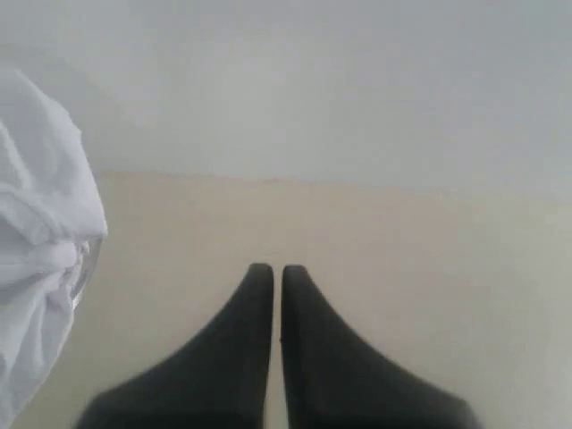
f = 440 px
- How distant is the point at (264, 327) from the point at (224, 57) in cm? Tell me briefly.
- The point at (224, 57) and the point at (264, 327) sit about 51.7 cm from each other.
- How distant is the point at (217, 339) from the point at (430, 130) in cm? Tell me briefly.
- The point at (430, 130) and the point at (217, 339) sit about 71.5 cm from each other.
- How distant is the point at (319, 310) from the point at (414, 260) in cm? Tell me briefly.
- The point at (414, 260) and the point at (319, 310) sit about 60.8 cm from each other.
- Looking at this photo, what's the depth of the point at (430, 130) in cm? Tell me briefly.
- The point at (430, 130) lies at roughly 73.1 cm from the camera.
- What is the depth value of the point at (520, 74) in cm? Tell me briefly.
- In this image, the depth of the point at (520, 74) is roughly 70.9 cm.
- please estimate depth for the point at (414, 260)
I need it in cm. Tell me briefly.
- The point at (414, 260) sits 66.1 cm from the camera.
